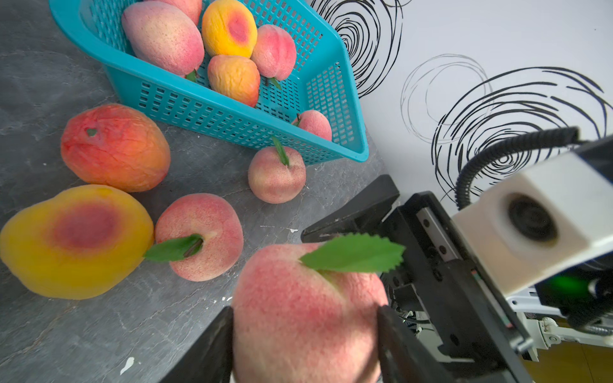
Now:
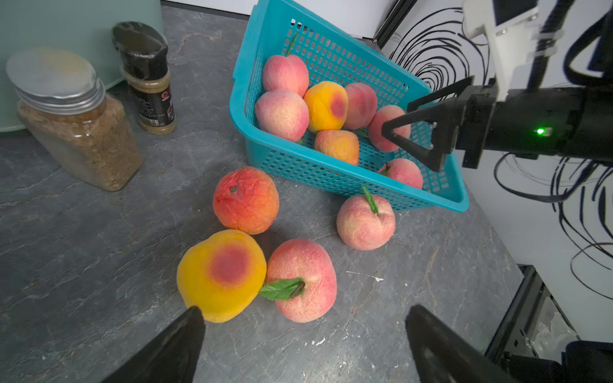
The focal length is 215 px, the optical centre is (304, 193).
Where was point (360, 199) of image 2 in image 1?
[270, 150]
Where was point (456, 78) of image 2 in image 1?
[369, 39]
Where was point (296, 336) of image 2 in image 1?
[203, 296]
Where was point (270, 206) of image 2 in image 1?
[153, 155]
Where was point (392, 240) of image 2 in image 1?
[307, 193]
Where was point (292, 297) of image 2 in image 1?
[187, 256]
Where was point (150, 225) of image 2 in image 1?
out of view
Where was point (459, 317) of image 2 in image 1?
hidden
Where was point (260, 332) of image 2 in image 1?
[156, 299]
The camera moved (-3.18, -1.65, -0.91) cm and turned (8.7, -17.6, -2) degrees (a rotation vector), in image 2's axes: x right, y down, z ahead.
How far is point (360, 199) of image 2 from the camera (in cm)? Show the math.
In image 1: (270, 150)
Lens distortion: small
Without the rotation = (270, 150) rotated by (-8.7, 17.6, 2) degrees = (338, 183)
Disparity in x = 338 - 360 = -22 px
Pixels from centre = 338 - 304 = 34 px
Depth = (focal length * move right - pixels from centre * move ahead) / disparity = (215 * (-3.18) - 34 * (-0.91)) / (-22) = (-683.7 - (-30.94)) / (-22) = -652.76 / (-22) = 29.7 cm
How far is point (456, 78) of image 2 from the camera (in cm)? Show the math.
In image 1: (369, 39)
Lens distortion: small, but non-square pixels can throw off triangulation
Estimated depth: about 57.8 cm
